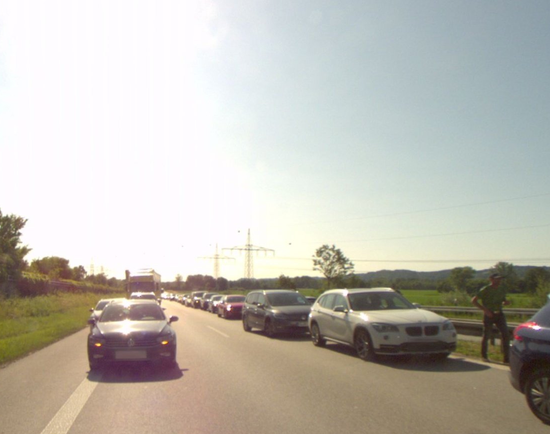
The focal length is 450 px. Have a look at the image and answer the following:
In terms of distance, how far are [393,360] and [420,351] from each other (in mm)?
531

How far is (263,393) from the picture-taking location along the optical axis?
24.0 feet

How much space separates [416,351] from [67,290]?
42.3m

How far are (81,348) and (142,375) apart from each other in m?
5.75

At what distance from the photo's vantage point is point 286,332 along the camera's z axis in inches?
587

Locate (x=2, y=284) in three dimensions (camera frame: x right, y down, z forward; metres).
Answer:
(-15.37, 3.48, 22.72)

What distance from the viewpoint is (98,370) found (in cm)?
788

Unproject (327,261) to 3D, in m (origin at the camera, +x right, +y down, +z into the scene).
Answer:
(6.74, 6.73, 71.35)

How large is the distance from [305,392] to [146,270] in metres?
35.4

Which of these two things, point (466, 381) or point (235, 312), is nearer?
point (466, 381)

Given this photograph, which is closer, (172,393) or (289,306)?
(172,393)

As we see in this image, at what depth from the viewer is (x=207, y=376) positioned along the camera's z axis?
8549 millimetres

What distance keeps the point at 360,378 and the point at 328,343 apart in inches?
124

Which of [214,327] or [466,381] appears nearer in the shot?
[466,381]

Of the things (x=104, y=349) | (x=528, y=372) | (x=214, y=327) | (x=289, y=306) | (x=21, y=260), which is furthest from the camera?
(x=21, y=260)

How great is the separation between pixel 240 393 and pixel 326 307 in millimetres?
5811

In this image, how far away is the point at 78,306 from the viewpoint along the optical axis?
38941 millimetres

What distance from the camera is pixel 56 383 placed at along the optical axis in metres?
7.63

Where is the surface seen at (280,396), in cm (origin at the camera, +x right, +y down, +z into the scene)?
(8, 282, 716)

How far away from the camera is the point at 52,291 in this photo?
34577 millimetres

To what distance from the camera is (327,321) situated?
39.8ft

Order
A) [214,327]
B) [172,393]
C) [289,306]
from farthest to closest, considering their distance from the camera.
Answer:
[214,327] → [289,306] → [172,393]

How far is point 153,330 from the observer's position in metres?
8.97
